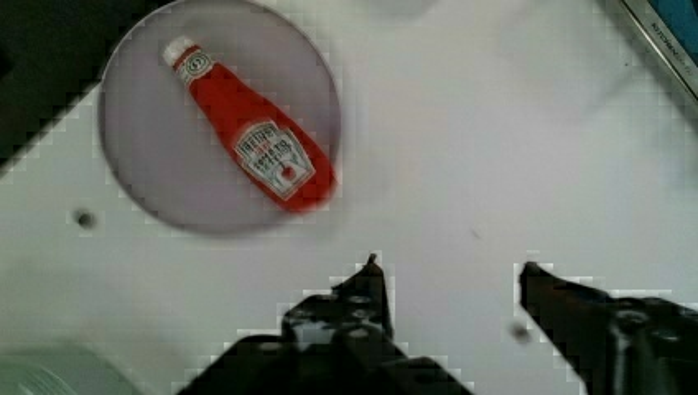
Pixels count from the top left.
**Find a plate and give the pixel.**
[139, 173]

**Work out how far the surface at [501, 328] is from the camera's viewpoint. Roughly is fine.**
Approx. 52 centimeters.

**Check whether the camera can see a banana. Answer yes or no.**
No.

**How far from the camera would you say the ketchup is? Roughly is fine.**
Approx. 46 centimeters.

